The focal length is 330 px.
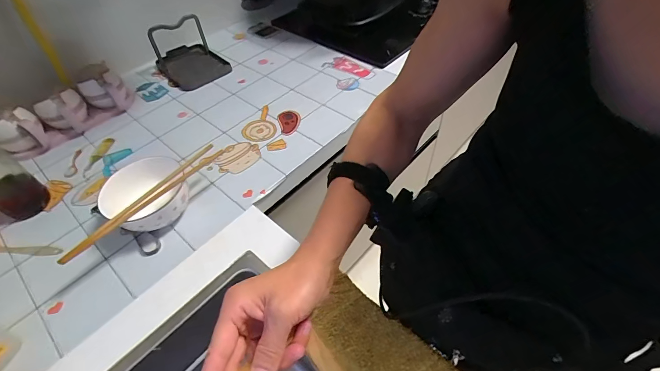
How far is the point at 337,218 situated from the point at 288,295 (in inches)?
3.35

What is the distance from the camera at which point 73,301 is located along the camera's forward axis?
1.598ft

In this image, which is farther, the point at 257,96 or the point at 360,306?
the point at 257,96

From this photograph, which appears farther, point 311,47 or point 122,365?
point 311,47

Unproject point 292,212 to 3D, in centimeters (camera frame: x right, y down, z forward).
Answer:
(-8.1, 5.8, 71.5)

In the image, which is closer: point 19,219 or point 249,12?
point 19,219

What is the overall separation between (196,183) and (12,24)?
25.18 inches

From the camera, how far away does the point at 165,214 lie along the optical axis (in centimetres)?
49.7

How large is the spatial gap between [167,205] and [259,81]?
0.43 metres

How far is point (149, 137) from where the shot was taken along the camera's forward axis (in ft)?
2.28

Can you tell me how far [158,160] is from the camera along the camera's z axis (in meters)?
0.55

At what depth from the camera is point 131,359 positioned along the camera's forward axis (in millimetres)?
419

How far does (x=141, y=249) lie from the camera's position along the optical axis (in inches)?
20.13

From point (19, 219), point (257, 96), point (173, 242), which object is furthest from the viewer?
point (257, 96)

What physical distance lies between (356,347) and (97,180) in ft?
1.84

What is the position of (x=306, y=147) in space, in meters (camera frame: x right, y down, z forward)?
(-0.046, -0.075, 0.641)

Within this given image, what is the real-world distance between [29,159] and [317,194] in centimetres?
60.0

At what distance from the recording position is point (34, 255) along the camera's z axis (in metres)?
0.52

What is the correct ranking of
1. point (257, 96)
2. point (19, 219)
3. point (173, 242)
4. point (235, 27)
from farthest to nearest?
point (235, 27) > point (257, 96) > point (19, 219) > point (173, 242)

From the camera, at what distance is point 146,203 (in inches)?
19.15

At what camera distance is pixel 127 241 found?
1.710 ft

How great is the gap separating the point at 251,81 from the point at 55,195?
46.5 centimetres

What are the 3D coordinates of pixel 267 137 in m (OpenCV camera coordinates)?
(-0.128, -0.100, 0.674)
